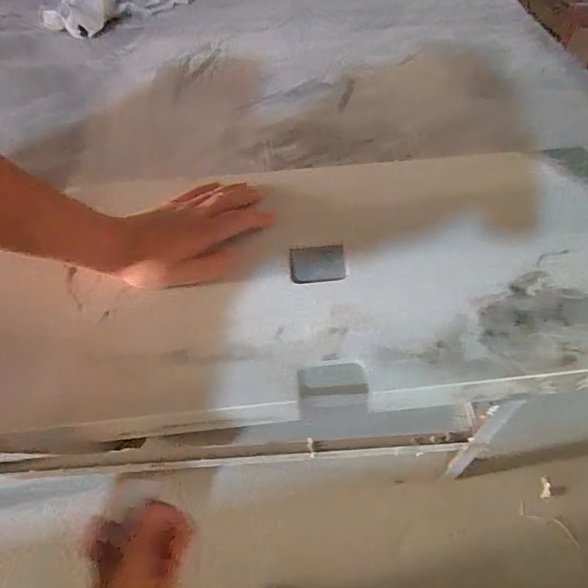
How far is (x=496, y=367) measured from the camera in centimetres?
33.7

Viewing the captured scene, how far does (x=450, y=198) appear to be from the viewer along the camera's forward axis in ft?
1.474

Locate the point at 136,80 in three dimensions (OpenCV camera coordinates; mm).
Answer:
(-251, -343, 670)

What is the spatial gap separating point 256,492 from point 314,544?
179 mm

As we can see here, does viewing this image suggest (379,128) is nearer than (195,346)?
No

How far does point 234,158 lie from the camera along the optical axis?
53.9 cm

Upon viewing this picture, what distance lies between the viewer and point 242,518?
3.457 feet

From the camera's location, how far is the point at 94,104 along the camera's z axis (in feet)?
2.040

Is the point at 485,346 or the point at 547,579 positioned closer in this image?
the point at 485,346

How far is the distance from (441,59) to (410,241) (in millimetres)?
410

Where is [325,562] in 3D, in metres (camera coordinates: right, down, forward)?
(0.072, 0.590, 0.980)

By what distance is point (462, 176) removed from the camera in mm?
467

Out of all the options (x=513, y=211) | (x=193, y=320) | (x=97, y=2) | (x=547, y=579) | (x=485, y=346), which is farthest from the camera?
(x=547, y=579)

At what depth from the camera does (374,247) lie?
0.425 metres

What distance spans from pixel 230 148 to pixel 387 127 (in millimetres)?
211

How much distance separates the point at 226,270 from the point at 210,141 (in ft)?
0.798

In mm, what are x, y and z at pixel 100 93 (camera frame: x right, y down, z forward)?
(-290, -305, 636)

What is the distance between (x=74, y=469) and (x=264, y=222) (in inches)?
28.07

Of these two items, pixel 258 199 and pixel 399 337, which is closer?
pixel 399 337

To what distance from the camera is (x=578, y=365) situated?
33.3 cm

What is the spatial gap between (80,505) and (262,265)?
960 millimetres

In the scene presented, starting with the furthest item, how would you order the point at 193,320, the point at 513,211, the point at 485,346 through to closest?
the point at 513,211
the point at 193,320
the point at 485,346

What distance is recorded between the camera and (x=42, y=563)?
39.25 inches
